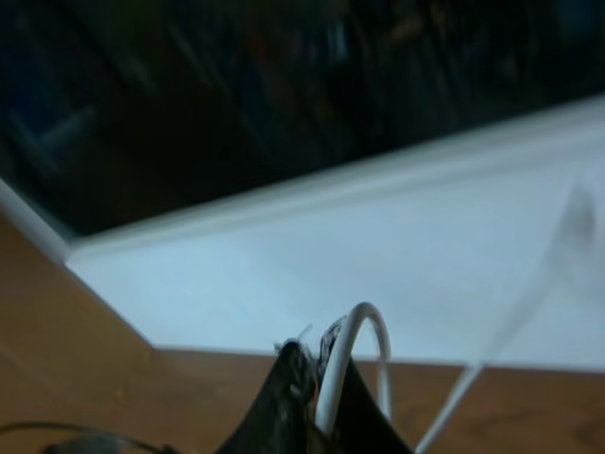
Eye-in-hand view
Pixel <295, 180> or pixel <344, 62>, which one's closer?
Answer: pixel <344, 62>
Pixel <431, 274> or pixel <386, 315>, which one's closer?
Answer: pixel <431, 274>
Pixel <117, 411> or pixel <512, 145>, which one's closer?
Answer: pixel <512, 145>
How far do you reckon pixel <117, 411> is from pixel <344, 62>, in centimeters? Leave out the unit.
Answer: 103.2
